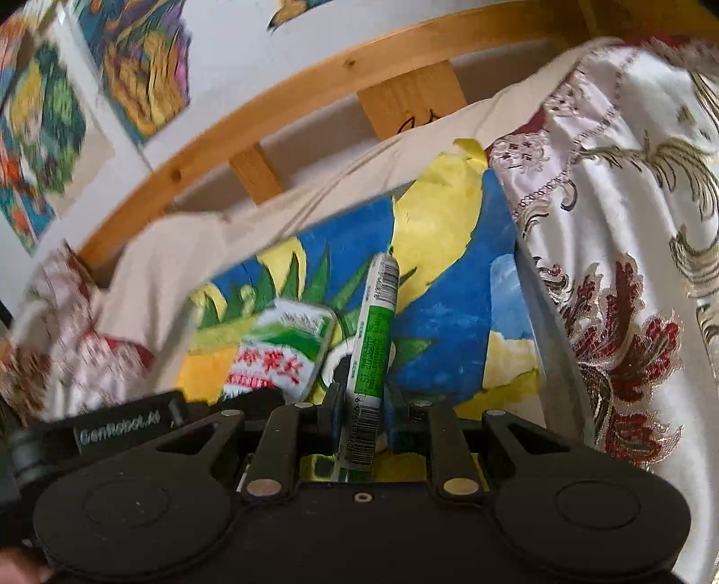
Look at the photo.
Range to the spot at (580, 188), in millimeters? 174
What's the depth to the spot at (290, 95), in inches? 13.1
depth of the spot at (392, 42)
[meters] 0.288
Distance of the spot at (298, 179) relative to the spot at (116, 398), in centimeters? 37.0
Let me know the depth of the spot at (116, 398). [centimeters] 31.7
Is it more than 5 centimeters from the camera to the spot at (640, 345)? yes
